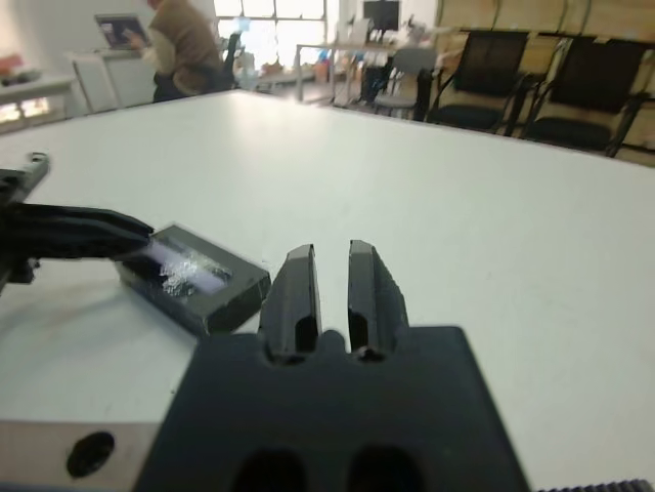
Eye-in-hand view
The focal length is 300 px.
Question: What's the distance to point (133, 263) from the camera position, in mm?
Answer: Roughly 219 millimetres.

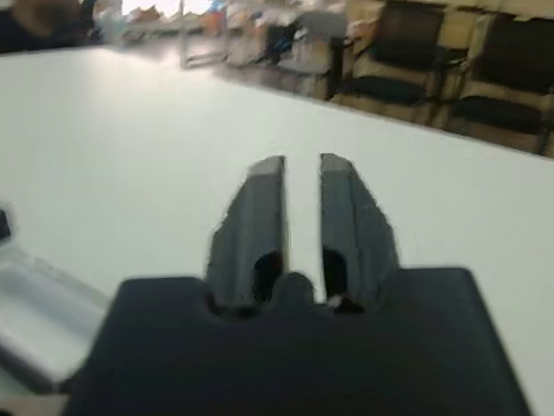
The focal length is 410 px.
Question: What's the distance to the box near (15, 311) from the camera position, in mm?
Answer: Roughly 244 millimetres.

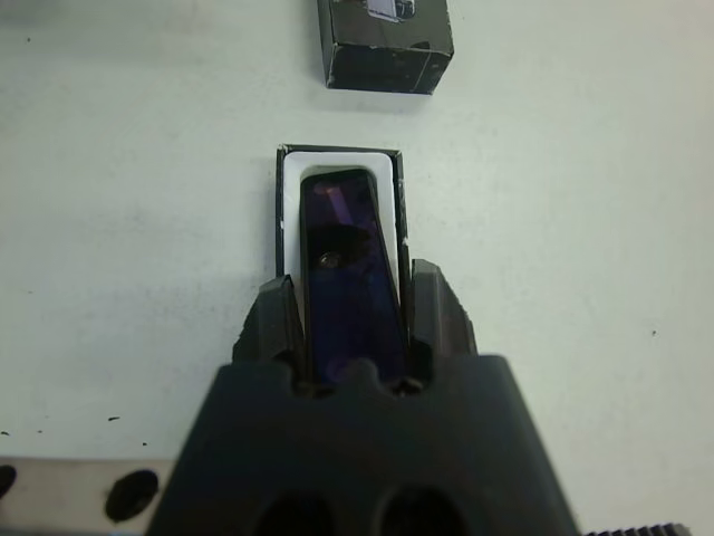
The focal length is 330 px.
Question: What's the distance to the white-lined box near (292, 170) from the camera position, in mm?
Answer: Roughly 123 millimetres.

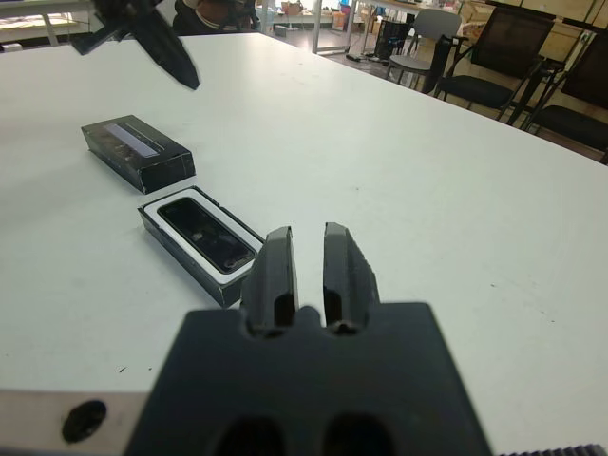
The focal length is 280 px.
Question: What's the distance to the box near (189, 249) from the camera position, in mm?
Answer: Roughly 193 millimetres.

